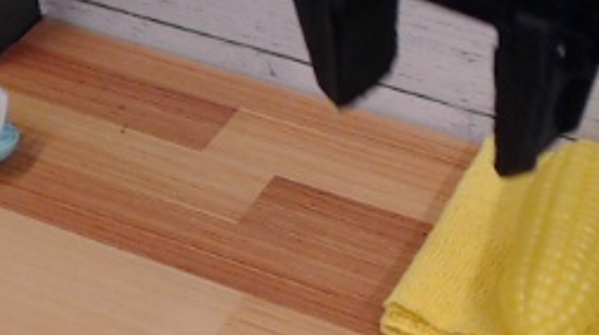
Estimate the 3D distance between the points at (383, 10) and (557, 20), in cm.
7.5
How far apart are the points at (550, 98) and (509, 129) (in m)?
0.016
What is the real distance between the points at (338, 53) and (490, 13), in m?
0.050
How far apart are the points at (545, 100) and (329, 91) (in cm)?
7.1
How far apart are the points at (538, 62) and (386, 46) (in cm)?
7.5
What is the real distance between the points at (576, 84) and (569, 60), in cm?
2.4
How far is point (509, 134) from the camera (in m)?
0.353
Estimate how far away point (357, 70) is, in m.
0.393
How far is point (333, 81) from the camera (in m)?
0.387
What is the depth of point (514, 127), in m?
0.350
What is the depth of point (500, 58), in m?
0.338
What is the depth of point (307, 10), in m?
0.375
